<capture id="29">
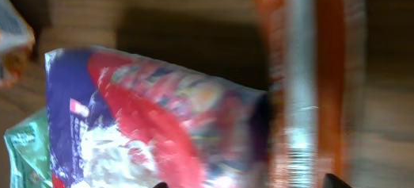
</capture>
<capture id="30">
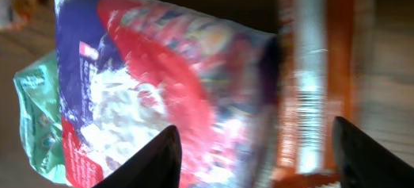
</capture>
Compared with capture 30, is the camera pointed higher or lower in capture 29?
higher
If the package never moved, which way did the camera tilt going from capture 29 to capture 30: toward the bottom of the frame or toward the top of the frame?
toward the bottom of the frame
